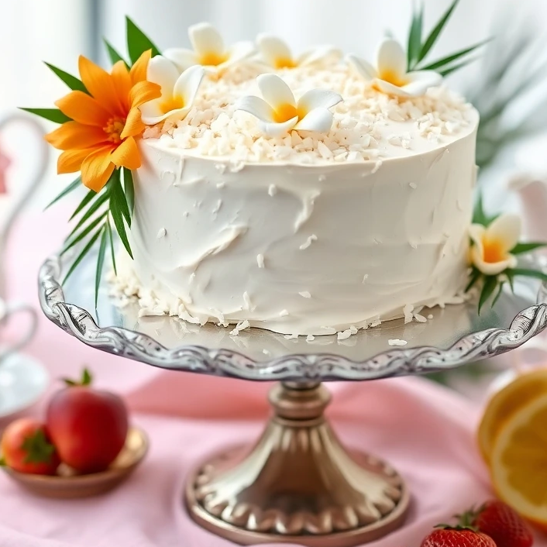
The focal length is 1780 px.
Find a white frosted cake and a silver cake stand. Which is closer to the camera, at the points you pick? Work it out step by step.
White frosted cake: at (301, 190), depth ≈ 92.0 cm
Silver cake stand: at (297, 425), depth ≈ 101.9 cm
Depths: 92.0 < 101.9
Closer to the camera: white frosted cake
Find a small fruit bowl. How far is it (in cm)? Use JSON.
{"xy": [77, 480], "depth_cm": 101.5}
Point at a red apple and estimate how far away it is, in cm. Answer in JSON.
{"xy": [87, 424], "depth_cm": 101.5}
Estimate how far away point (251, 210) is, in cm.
93.0
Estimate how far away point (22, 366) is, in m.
1.168
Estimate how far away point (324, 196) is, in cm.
92.1
